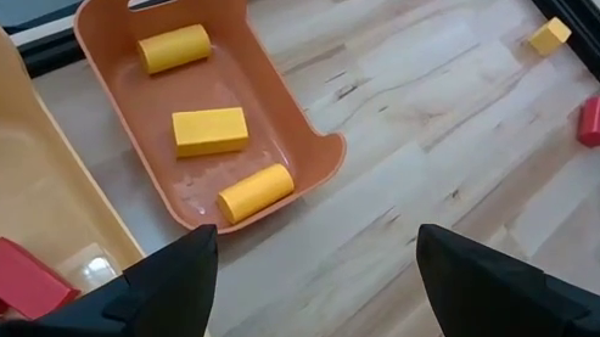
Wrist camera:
If you average the pixel positions of the red block at [6, 270] and the yellow block at [264, 187], is the result to the left or right of the red block at [6, 270]?
right

If the red block at [6, 270] started tipping sideways toward the yellow block at [264, 187], which side of the red block at [6, 270], left or right as the camera sees it, would need a brace?
right

